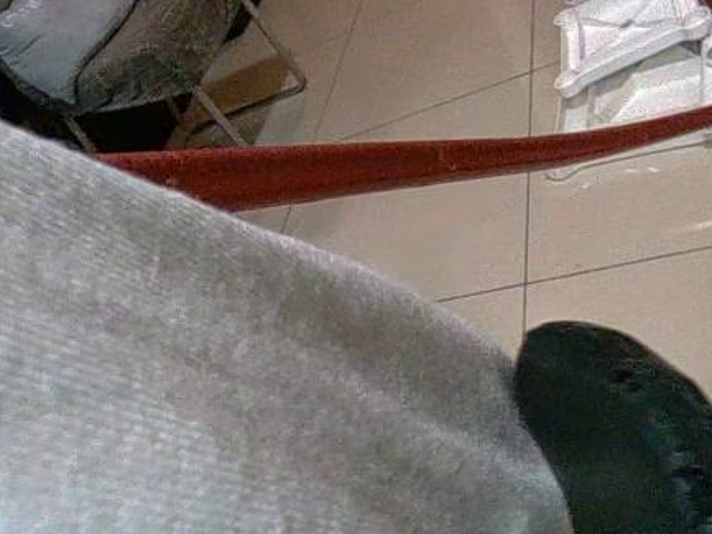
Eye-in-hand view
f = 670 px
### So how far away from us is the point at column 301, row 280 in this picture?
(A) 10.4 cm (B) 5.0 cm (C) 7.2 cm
C

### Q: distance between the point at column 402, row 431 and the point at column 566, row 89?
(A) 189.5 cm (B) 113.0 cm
B

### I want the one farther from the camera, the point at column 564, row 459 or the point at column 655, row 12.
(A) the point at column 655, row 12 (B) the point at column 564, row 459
A

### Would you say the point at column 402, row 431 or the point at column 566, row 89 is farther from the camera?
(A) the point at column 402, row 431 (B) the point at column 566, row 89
B

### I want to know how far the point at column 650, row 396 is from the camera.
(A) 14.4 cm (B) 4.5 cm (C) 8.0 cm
C

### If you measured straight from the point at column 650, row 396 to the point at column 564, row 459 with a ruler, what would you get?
1.3 cm

